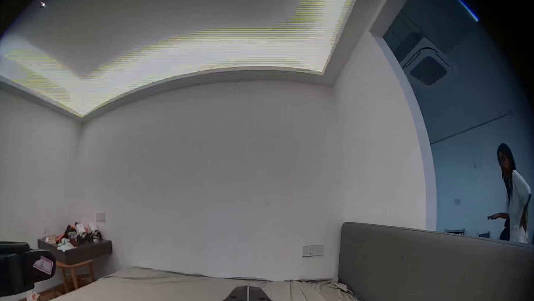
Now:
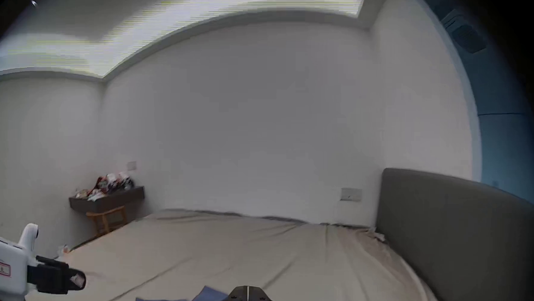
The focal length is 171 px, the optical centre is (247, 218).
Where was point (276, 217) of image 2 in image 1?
[242, 278]
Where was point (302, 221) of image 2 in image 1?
[266, 280]
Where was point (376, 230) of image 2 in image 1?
[339, 281]
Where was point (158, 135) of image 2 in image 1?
[127, 190]
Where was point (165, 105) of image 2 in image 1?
[136, 160]
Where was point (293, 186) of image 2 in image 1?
[256, 248]
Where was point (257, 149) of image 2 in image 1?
[222, 213]
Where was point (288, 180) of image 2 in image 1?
[251, 243]
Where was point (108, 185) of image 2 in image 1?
[76, 236]
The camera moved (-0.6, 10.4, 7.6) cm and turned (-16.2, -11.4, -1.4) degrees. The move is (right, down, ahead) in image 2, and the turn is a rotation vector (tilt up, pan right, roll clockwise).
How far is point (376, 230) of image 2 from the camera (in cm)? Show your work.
Match in image 1: (339, 281)
Lens distortion: too large to triangulate
Depth ≈ 108.3 cm
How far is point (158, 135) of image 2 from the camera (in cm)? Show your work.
Match in image 1: (127, 190)
Lens distortion: too large to triangulate
Depth ≈ 140.3 cm
